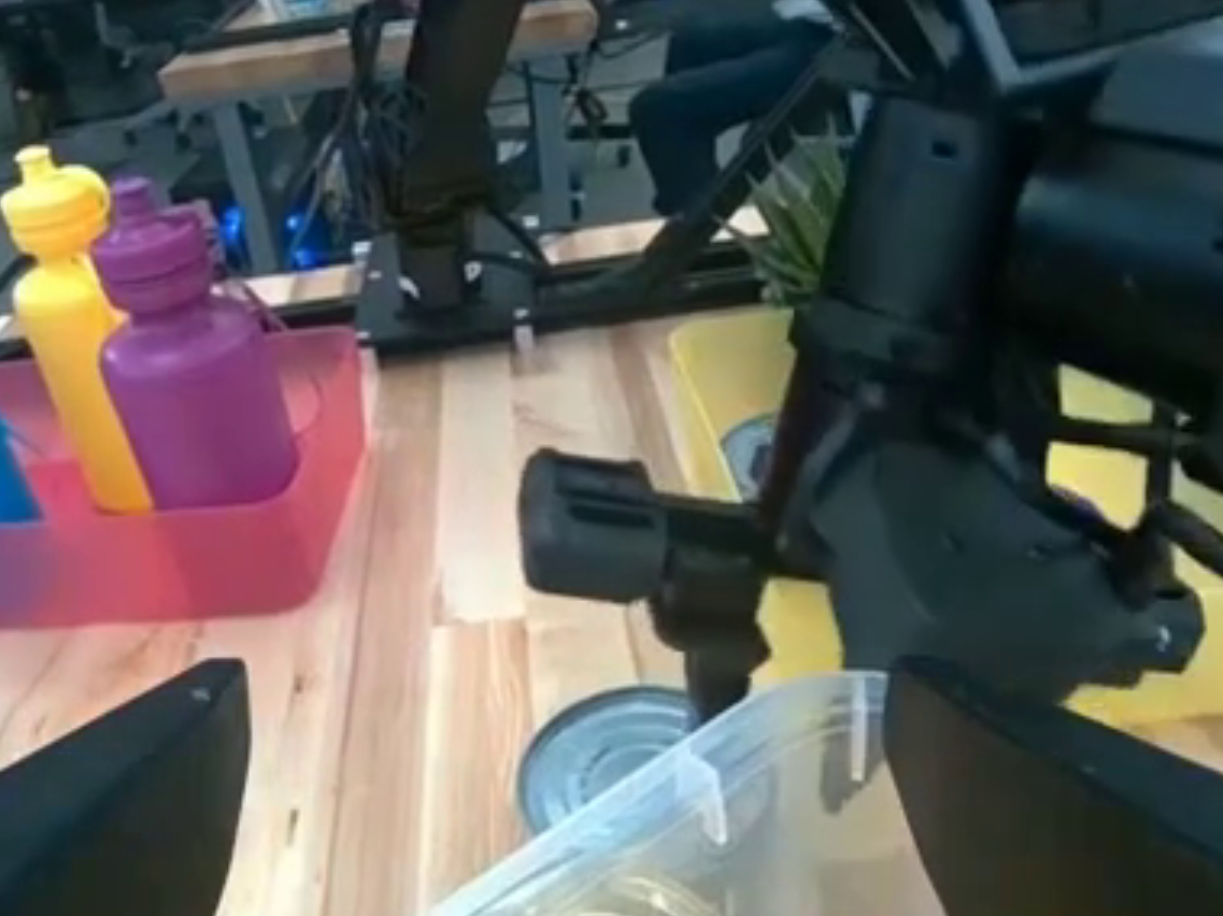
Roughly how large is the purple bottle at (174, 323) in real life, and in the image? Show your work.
Actual size ≈ 14.2 cm
Endpoints: (131, 182), (230, 502)
Apparent size = √((230 − 131)² + (502 − 182)²) = 335 px
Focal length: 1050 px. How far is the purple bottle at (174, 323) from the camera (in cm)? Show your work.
Depth = focal length × actual size ÷ apparent size = 1050 × 14.2 ÷ 335 = 44.5 cm
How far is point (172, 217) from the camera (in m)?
0.428
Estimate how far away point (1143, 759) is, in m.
0.080
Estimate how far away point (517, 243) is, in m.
0.737
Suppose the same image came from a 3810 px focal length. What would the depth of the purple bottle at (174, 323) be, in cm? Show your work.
Depth = focal length × actual size ÷ apparent size = 3810 × 14.2 ÷ 335 = 161.5 cm
